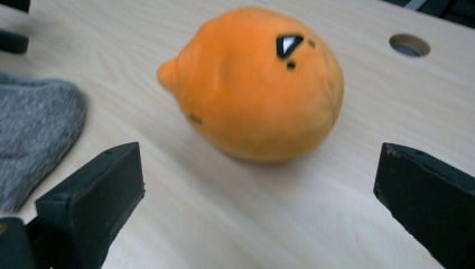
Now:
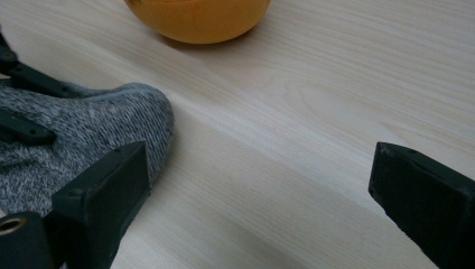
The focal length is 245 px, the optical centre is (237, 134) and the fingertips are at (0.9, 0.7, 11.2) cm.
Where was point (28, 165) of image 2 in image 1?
out of view
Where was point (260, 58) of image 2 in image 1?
[311, 178]
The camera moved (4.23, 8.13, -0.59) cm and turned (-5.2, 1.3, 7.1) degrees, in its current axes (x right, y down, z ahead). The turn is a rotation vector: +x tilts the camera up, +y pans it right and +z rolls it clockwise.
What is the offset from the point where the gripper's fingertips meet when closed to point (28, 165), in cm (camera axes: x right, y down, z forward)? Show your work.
Match in image 1: out of view, so can't triangulate
Depth by eye ~ 15.0 cm
Right of the camera = (x - centre x) * depth / focal length = (28 - 237) * 15.0 / 245 = -12.8 cm
Down from the camera = (y - centre y) * depth / focal length = (165 - 134) * 15.0 / 245 = 1.9 cm
From the fingertips = (right, down, depth) - fingertips = (-12.8, 1.9, 15.0) - (0.9, 0.7, 11.2) = (-13.7, 1.2, 3.8) cm
Is that point where the fingertips would close? no
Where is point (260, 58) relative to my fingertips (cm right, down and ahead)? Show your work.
Match in image 1: (311, 178)
Lens distortion: small
Corrected for the turn = (311, 178) rotated by (5.2, -1.3, -7.1) degrees = (308, 146)
Parallax in y = 146 - 58 = 88 px
Pixels from centre = 146 - 134 = 12 px
Depth = (focal length * move down - pixels from centre * move ahead) / parallax = (245 * 8.13 - 12 * (-0.59)) / 88 = (1991.85 - (-7.08)) / 88 = 1998.93 / 88 = 22.7 cm
Right of the camera = (x - centre x) * depth / focal length = (260 - 237) * 22.7 / 245 = 2.1 cm
Down from the camera = (y - centre y) * depth / focal length = (58 - 134) * 22.7 / 245 = -7.0 cm
From the fingertips = (right, down, depth) - fingertips = (2.1, -7.0, 22.7) - (0.9, 0.7, 11.2) = (1.2, -7.7, 11.5) cm
Is that point where the fingertips would close? no
